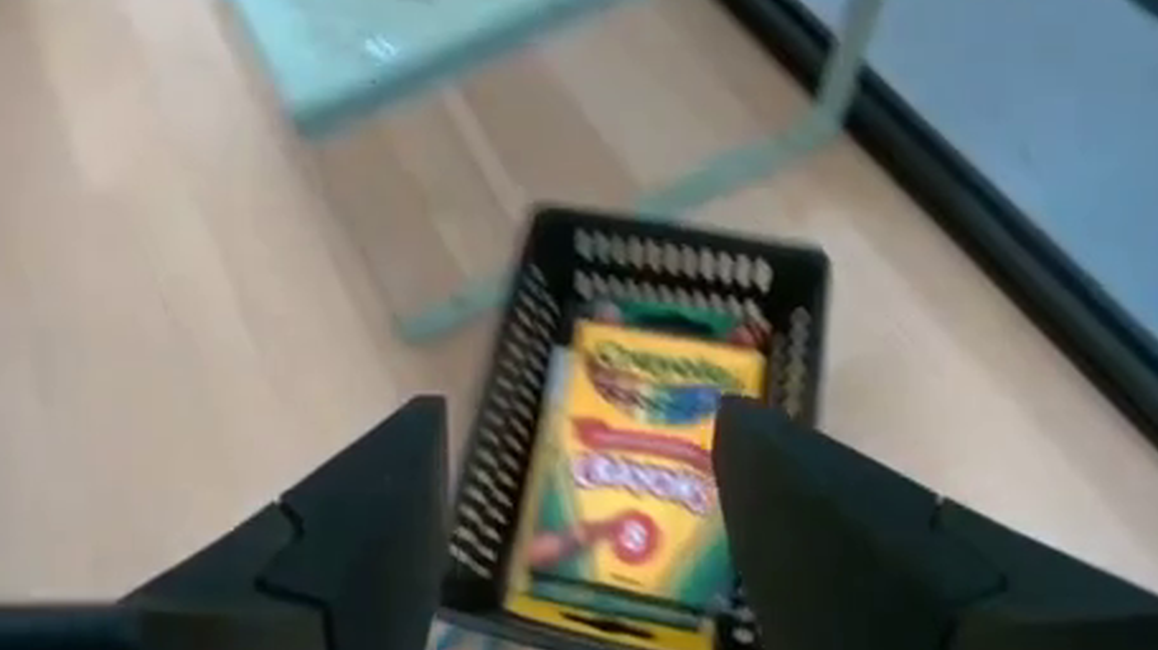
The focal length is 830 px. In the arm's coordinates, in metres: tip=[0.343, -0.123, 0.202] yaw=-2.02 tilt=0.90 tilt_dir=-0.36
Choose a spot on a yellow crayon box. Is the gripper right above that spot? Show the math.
Yellow crayon box: at (623, 564)
Going straight down, the gripper lands at: (608, 636)
Gap right in the picture ≈ 0.006 m
Gap up in the picture ≈ 0.024 m
Picture right, in the arm's axes = (cos(yaw), sin(yaw)) = (cos(-2.02), sin(-2.02)) = (-0.434, -0.901)
Picture up, in the arm's axes = (-sin(yaw), cos(yaw)) = (0.901, -0.434)
Move = gap right × picture right + gap up × picture up = 0.006 × (-0.434, -0.901) + 0.024 × (0.901, -0.434) = (0.019, -0.016) m
New position = tip + move = (0.343, -0.123) + (0.019, -0.016) = (0.362, -0.139) m
Length of the move = √(0.019² + (-0.016)²) = 0.025 m
Lined up (within 0.02 m)? 0.025 ≥ 0.02, so no
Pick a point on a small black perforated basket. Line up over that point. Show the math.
Small black perforated basket: at (595, 257)
Going straight down, the gripper lands at: (608, 636)
Gap right in the picture ≈ 0.002 m
Gap up in the picture ≈ 0.140 m
Picture right, in the arm's axes = (cos(yaw), sin(yaw)) = (cos(-2.02), sin(-2.02)) = (-0.434, -0.901)
Picture up, in the arm's axes = (-sin(yaw), cos(yaw)) = (0.901, -0.434)
Move = gap right × picture right + gap up × picture up = 0.002 × (-0.434, -0.901) + 0.140 × (0.901, -0.434) = (0.125, -0.063) m
New position = tip + move = (0.343, -0.123) + (0.125, -0.063) = (0.468, -0.186) m
Length of the move = √(0.125² + (-0.063)²) = 0.140 m
Lined up before the move (within 0.02 m)? 0.140 ≥ 0.02, so no
